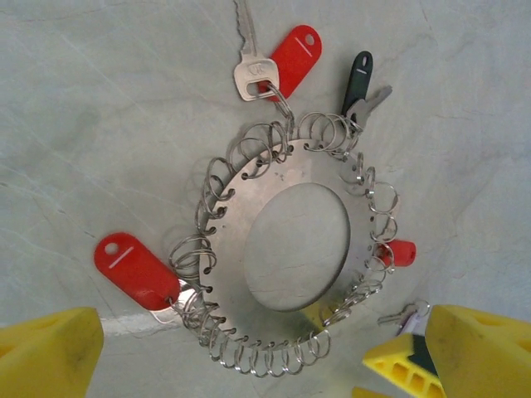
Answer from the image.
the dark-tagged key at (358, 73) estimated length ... 3 centimeters
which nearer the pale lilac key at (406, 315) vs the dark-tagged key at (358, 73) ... the dark-tagged key
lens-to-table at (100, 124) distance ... 14 centimeters
